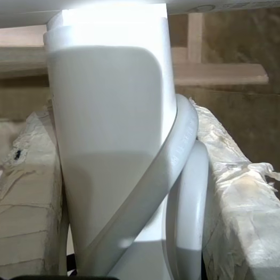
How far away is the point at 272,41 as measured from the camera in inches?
16.98

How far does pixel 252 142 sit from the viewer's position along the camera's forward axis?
485mm

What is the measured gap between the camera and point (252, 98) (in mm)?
477

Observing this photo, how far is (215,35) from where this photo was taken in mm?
536

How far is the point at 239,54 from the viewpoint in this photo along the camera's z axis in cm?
49.0
